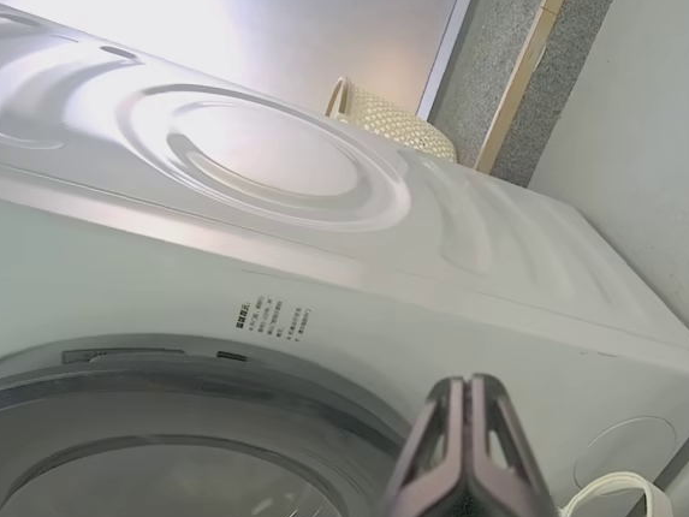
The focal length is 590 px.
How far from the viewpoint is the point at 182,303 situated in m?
0.44

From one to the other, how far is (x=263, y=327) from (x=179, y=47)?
956 millimetres

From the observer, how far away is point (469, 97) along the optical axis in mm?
1171

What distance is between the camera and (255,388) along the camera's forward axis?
42.8 centimetres

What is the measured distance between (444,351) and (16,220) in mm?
297

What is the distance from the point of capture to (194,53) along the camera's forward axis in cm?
126.0

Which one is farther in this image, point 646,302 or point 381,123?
point 381,123

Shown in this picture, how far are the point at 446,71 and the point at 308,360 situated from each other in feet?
3.16

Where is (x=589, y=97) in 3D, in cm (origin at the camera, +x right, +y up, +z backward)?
(42.0, 28.1, -98.5)

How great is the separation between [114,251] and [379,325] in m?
0.18

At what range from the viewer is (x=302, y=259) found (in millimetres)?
442

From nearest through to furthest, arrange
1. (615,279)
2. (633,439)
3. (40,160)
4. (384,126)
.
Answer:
(40,160) → (633,439) → (615,279) → (384,126)

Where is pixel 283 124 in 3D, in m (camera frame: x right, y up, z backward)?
(-0.062, 0.142, -0.670)

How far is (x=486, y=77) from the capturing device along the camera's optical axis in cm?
112.6

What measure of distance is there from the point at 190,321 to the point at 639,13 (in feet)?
2.81

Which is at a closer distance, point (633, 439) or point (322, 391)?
point (322, 391)

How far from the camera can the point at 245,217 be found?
0.47 meters

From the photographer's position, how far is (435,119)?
129.3 centimetres

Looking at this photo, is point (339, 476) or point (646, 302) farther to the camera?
point (646, 302)

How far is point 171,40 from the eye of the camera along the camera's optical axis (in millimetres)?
1246

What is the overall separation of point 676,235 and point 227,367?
562 millimetres

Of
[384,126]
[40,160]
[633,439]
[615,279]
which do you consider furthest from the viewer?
[384,126]

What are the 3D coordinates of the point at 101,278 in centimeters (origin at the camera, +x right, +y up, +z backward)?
(-15.6, -1.4, -42.5)
